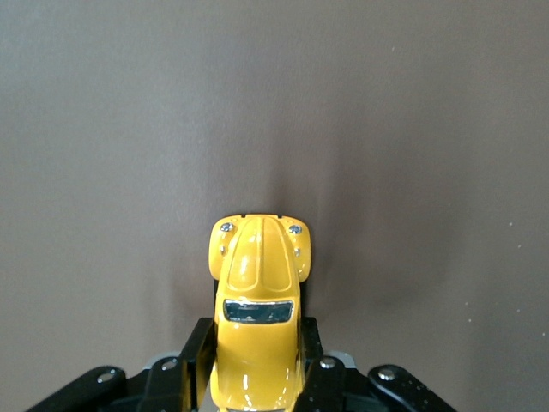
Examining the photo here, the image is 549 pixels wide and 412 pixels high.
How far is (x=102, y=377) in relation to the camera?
10.7cm

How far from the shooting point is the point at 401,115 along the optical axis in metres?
0.163

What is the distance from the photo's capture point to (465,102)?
0.534 feet

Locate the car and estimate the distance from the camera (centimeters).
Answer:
(257,265), 13.8 centimeters

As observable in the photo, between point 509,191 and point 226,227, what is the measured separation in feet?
0.473

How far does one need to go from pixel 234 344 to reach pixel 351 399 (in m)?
0.050

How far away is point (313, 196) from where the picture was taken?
0.545ft

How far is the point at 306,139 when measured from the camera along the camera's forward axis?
0.163m

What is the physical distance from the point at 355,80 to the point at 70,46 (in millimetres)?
135

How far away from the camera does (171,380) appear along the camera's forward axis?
10.6 centimetres

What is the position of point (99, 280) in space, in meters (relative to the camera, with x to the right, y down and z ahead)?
(-0.090, 0.036, 0.168)

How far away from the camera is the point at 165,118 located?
160mm

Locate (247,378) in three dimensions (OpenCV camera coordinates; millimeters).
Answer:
(-12, 67, 133)

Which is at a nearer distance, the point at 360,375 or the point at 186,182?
the point at 360,375

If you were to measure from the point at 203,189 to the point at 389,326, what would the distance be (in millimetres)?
121

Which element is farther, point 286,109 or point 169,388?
point 286,109

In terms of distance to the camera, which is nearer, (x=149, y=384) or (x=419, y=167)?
(x=149, y=384)

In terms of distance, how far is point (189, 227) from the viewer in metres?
0.166
